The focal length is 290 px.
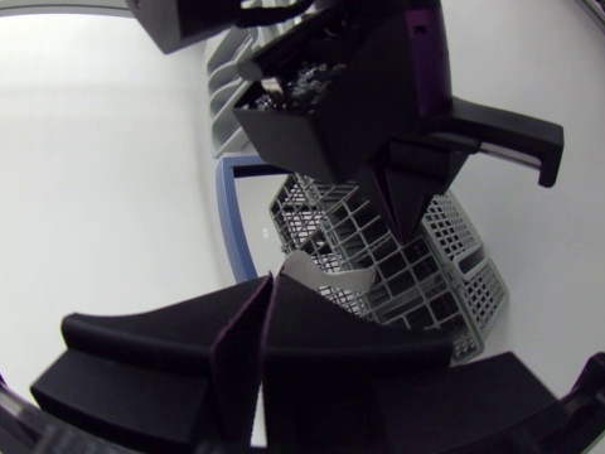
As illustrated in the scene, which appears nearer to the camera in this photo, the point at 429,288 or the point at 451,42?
the point at 429,288

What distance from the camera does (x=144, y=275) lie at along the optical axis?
0.634m

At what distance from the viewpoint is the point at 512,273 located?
0.735ft

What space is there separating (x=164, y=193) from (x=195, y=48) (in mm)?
725

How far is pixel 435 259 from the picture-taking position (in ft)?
0.584

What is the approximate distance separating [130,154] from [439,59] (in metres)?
0.840

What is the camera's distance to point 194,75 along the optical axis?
3.098 ft

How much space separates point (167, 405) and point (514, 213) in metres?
0.294

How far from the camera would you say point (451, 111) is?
0.341 ft

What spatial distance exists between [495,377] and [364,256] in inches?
7.06

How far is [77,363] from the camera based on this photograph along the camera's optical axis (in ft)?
0.113

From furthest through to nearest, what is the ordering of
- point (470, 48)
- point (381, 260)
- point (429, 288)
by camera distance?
point (470, 48)
point (381, 260)
point (429, 288)

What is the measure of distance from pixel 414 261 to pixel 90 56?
116.2cm

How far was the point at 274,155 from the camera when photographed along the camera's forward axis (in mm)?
114

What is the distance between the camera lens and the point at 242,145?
22.97 inches

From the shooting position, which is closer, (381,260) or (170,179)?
(381,260)

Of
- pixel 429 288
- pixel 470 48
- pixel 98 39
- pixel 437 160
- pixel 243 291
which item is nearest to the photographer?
pixel 243 291

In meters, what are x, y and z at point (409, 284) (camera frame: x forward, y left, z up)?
(0.191, -0.076, -0.041)

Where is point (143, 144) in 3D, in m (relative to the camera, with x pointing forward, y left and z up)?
(0.740, 0.481, 0.243)

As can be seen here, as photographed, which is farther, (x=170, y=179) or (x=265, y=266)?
(x=170, y=179)

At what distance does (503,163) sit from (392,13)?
22.1 cm

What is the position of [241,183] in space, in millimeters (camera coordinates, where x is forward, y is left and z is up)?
(619, 136, 96)

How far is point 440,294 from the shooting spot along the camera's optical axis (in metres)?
0.172
